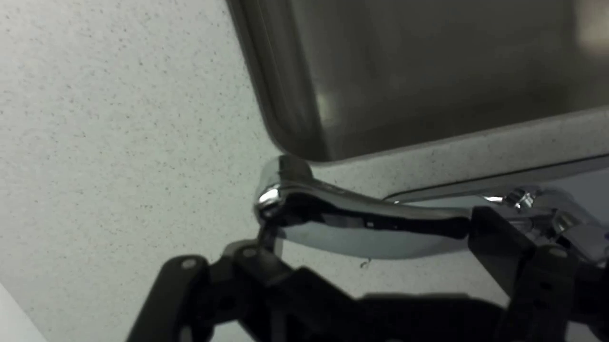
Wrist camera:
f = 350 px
Does the camera see point (236, 170) at a greater distance than point (324, 314)? Write 1 for yes and 0 for no.
1
which one closer to camera, point (104, 68) or point (221, 265)?
Point (221, 265).
Find how much deeper point (117, 321) is than point (86, 214) in this image.
0.056m.
Distance of point (98, 155) from the lens?
0.279m.
